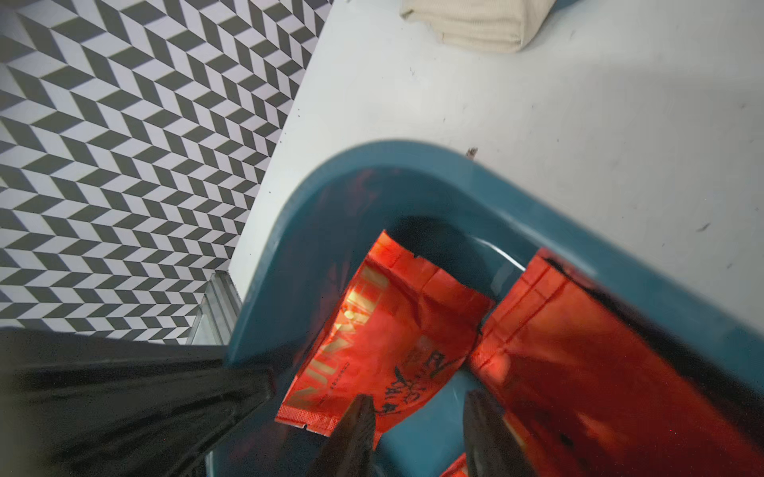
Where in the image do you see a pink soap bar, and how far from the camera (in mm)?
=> I'd need a view that shows the pink soap bar, and this one doesn't.
